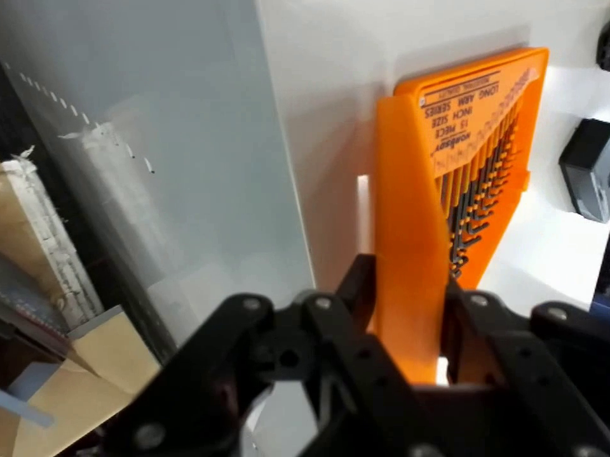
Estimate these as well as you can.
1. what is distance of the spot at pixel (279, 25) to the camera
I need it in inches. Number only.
7.5
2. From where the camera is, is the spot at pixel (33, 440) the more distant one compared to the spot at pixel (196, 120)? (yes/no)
yes
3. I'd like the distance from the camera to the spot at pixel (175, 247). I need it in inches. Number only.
21.4
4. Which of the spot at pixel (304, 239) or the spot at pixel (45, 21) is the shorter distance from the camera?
spot at pixel (304, 239)
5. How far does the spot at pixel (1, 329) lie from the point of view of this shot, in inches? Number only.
27.3
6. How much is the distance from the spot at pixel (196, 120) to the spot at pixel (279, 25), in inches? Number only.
4.6
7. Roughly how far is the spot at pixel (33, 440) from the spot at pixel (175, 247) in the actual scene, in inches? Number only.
24.4
